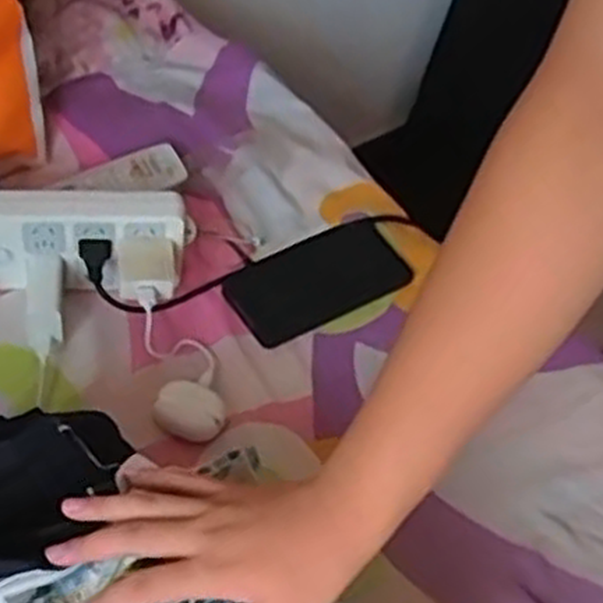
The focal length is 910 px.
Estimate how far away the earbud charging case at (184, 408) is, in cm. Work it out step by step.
Opposite edges: (151, 412), (226, 412)
Physical size parallel to the image plane ≈ 6.1 cm
Apparent size = 226 − 151 = 75 px
Depth = focal length × physical size ÷ apparent size = 910 × 6.1 ÷ 75 = 74.0 cm
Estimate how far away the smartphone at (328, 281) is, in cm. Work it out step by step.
Opposite edges: (226, 304), (406, 223)
Physical size parallel to the image plane ≈ 17.9 cm
Apparent size = √((406 − 226)² + (304 − 223)²) = 197 px
Depth = focal length × physical size ÷ apparent size = 910 × 17.9 ÷ 197 = 82.7 cm
